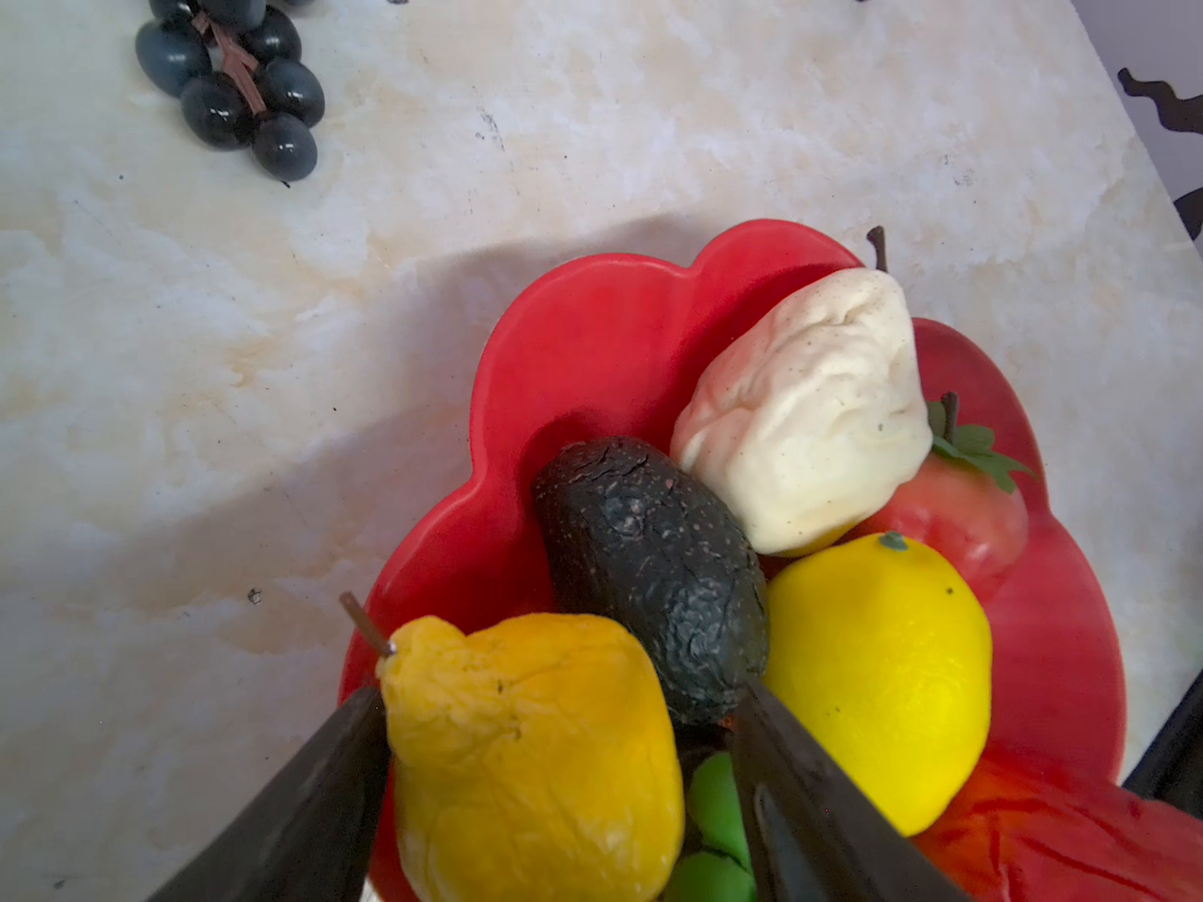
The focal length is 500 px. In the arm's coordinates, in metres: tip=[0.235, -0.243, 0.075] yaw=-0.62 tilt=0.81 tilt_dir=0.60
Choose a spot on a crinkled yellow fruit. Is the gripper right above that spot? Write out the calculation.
Crinkled yellow fruit: at (529, 730)
Where the gripper would land: (553, 717)
Gap right in the picture ~ -0.010 m
Gap up in the picture ~ 0.002 m
Picture right, in the arm's axes = (cos(yaw), sin(yaw)) = (cos(-0.62), sin(-0.62)) = (0.814, -0.581)
Picture up, in the arm's axes = (-sin(yaw), cos(yaw)) = (0.581, 0.814)
Move = gap right * picture right + gap up * picture up = -0.010 * (0.814, -0.581) + 0.002 * (0.581, 0.814) = (-0.007, 0.007) m
Goal = tip + move = (0.235, -0.243) + (-0.007, 0.007) = (0.228, -0.236) m
Distance to move = sqrt((-0.007)**2 + 0.007**2) = 0.010 m
Lined up (within 0.02 m)? 0.010 < 0.02, so yes
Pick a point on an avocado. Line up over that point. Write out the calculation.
Avocado: at (649, 552)
Where the gripper would land: (553, 717)
Gap right in the picture ~ 0.029 m
Gap up in the picture ~ 0.030 m
Picture right, in the arm's axes = (cos(yaw), sin(yaw)) = (cos(-0.62), sin(-0.62)) = (0.814, -0.581)
Picture up, in the arm's axes = (-sin(yaw), cos(yaw)) = (0.581, 0.814)
Move = gap right * picture right + gap up * picture up = 0.029 * (0.814, -0.581) + 0.030 * (0.581, 0.814) = (0.041, 0.008) m
Goal = tip + move = (0.235, -0.243) + (0.041, 0.008) = (0.276, -0.235) m
Distance to move = sqrt(0.041**2 + 0.008**2) = 0.042 m
Lined up before the move (within 0.02 m)? 0.042 >= 0.02, so no
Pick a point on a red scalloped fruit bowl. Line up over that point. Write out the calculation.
Red scalloped fruit bowl: at (604, 343)
Where the gripper would land: (553, 717)
Gap right in the picture ~ 0.026 m
Gap up in the picture ~ 0.087 m
Picture right, in the arm's axes = (cos(yaw), sin(yaw)) = (cos(-0.62), sin(-0.62)) = (0.814, -0.581)
Picture up, in the arm's axes = (-sin(yaw), cos(yaw)) = (0.581, 0.814)
Move = gap right * picture right + gap up * picture up = 0.026 * (0.814, -0.581) + 0.087 * (0.581, 0.814) = (0.072, 0.056) m
Goal = tip + move = (0.235, -0.243) + (0.072, 0.056) = (0.307, -0.187) m
Distance to move = sqrt(0.072**2 + 0.056**2) = 0.091 m
Lined up before the move (within 0.02 m)? 0.091 >= 0.02, so no
